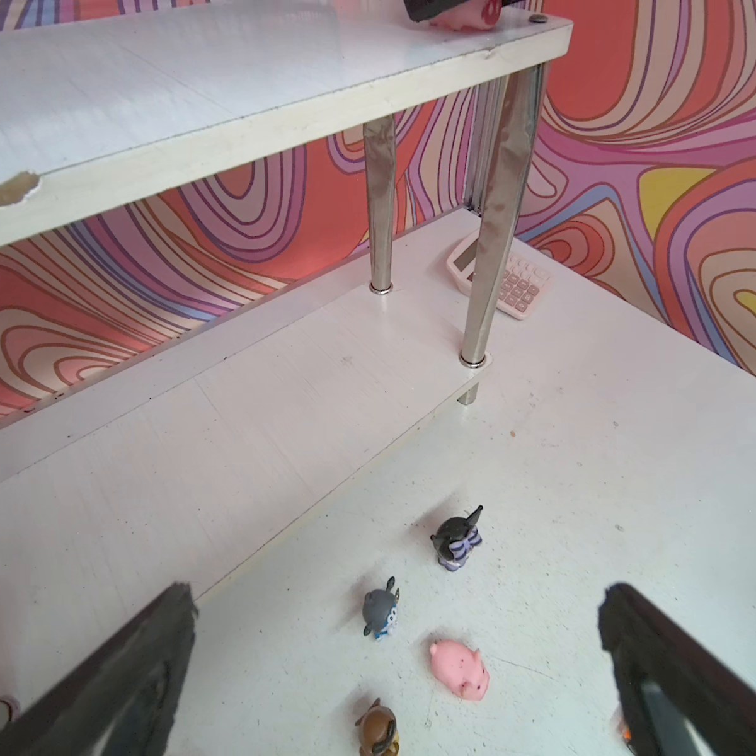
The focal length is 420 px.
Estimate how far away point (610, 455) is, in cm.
47.5
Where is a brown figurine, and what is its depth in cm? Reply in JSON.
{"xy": [378, 726], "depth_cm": 28.8}
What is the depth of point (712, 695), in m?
0.06
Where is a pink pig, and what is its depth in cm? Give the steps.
Pixel: (458, 668)
Edges: (431, 659), (488, 682)
Size in pixels = sqrt((488 - 431)^2 + (682 - 659)^2) = 61 px
True size: about 4.4 cm
Depth = focal length * true size / size in pixels = 420 * 4.4 / 61 = 30.3 cm
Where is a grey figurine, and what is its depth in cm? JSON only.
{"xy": [378, 610], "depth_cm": 33.4}
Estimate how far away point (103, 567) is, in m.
0.33
